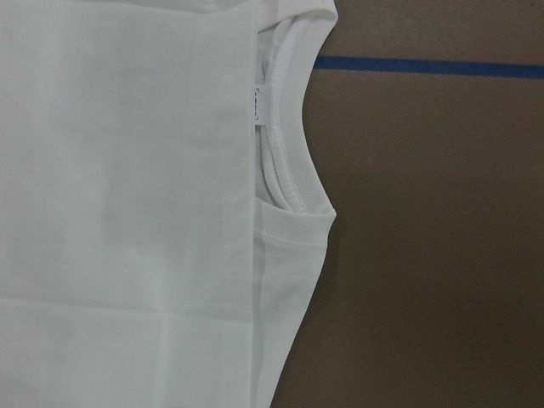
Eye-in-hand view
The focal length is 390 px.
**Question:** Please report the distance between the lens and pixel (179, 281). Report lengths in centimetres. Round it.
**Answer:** 28

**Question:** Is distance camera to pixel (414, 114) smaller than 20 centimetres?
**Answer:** No

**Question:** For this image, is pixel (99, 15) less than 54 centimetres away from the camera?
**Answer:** Yes

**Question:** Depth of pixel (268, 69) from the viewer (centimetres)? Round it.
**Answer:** 29

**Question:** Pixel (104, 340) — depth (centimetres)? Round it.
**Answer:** 28

